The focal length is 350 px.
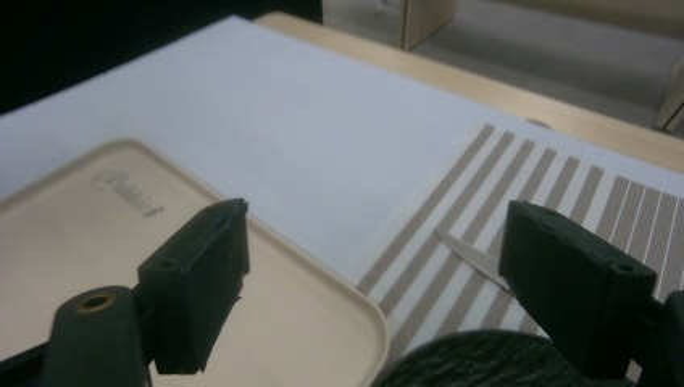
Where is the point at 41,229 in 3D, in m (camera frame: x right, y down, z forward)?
(-0.278, 0.033, 0.322)

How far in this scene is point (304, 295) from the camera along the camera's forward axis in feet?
0.880

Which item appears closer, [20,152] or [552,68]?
[20,152]

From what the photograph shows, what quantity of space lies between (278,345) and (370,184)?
0.565ft

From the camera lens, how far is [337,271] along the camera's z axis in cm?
28.6

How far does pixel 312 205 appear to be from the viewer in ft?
1.098

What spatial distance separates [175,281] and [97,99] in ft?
1.731

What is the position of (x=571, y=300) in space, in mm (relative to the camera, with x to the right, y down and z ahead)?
(48, 22, 72)

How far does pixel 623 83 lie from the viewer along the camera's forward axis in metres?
1.525

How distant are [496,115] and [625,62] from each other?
1.759 meters

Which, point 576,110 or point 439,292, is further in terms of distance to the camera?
point 576,110

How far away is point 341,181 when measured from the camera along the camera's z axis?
353 mm

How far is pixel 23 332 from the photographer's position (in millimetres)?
258

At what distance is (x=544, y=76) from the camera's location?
1.582 meters

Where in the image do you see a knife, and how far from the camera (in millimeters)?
[476, 257], 287 millimeters

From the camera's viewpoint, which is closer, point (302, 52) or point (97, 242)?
point (97, 242)

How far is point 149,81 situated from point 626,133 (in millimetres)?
605

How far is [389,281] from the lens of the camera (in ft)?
0.908
